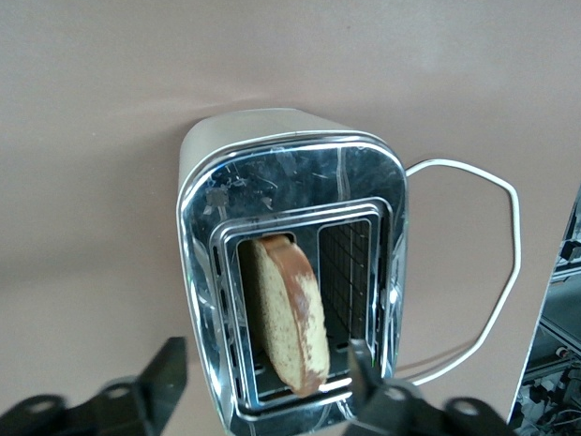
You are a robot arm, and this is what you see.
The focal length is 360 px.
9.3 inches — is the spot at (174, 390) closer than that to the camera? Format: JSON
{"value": true}
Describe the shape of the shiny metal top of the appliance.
It is roughly rectangular with rounded corners.
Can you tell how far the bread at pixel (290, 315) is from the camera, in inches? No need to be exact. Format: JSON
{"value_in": 9}
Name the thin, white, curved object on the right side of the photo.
A power cord
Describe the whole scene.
A toaster with a shiny metal top and pale sides is seen from above on a plain beige surface, with a slice of bread in one slot and the other slot empty. A white cord curves out to its right, and two black gripper fingers reach in from the bottom of the view. Some dark, cluttered equipment is visible past the surface's edge at the lower right.
